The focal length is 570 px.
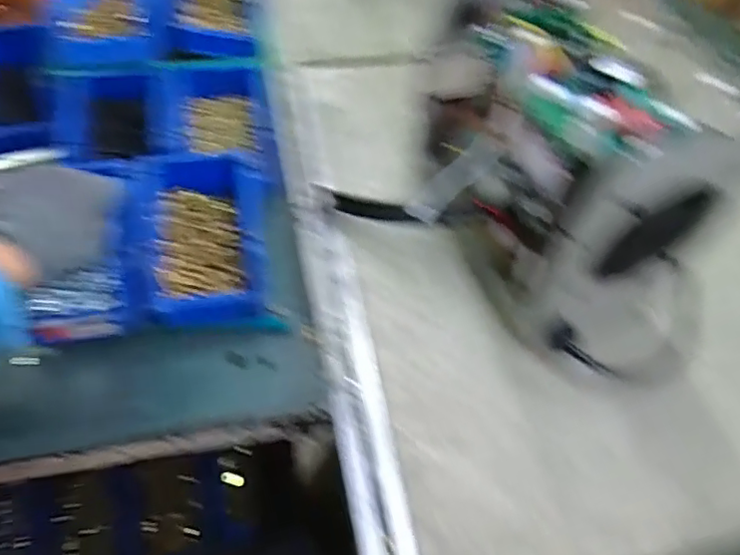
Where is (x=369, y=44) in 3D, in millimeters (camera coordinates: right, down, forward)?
(-1, -385, 939)

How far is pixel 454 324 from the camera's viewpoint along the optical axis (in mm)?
567

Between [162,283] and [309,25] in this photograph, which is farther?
[309,25]

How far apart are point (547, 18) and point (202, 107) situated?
1.285ft

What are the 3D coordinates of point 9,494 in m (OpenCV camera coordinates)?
(-0.494, 0.298, 0.783)

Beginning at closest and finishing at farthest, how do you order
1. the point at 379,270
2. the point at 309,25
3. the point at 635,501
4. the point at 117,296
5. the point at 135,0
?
the point at 635,501 → the point at 117,296 → the point at 379,270 → the point at 135,0 → the point at 309,25

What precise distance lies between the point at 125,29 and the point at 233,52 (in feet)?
0.400

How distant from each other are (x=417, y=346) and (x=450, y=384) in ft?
0.160

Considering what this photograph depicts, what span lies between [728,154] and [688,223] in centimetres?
8.0

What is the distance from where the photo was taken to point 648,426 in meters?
0.479

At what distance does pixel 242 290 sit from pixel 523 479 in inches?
11.41

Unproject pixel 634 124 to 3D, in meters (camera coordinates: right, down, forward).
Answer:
(0.196, -0.113, 0.415)

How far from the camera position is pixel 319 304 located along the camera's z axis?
559 mm

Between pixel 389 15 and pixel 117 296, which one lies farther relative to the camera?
pixel 389 15

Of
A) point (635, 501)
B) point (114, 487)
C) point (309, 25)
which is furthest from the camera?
point (309, 25)

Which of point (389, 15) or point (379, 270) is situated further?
point (389, 15)

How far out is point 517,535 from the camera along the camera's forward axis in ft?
1.427

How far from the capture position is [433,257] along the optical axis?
1.983ft

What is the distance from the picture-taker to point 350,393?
51.1 cm

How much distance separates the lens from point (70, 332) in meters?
0.480

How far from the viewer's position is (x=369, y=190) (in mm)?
691

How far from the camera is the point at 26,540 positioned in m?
0.750

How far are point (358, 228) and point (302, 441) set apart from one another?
0.237m
